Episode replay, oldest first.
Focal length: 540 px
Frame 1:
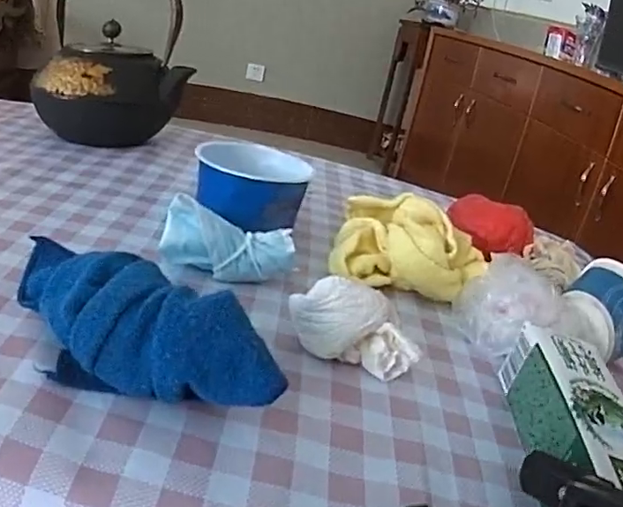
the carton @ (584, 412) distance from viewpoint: 0.21 m.
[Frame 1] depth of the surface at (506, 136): 1.72 m.
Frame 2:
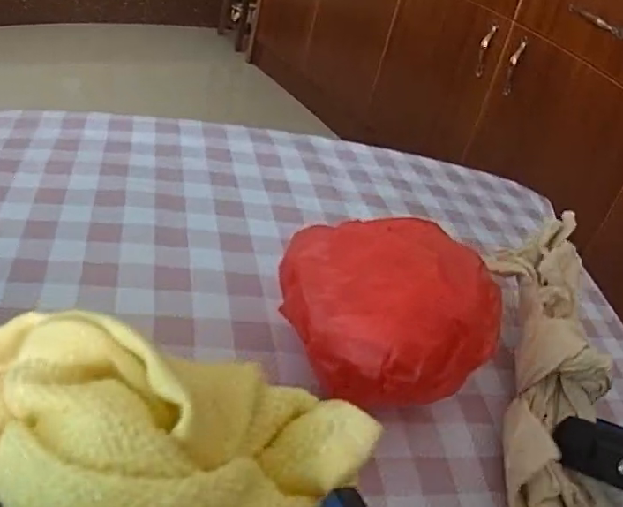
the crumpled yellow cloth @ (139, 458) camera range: 0.09 m.
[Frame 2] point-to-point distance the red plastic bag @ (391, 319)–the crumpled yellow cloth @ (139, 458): 0.09 m.
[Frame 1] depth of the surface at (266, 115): 2.74 m.
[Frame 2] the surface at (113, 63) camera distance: 1.77 m.
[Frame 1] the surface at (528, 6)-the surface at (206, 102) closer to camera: The surface at (528, 6).
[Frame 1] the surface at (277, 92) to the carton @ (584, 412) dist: 2.66 m.
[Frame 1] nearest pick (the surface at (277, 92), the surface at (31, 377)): The surface at (31, 377).
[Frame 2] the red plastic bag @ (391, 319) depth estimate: 0.15 m.
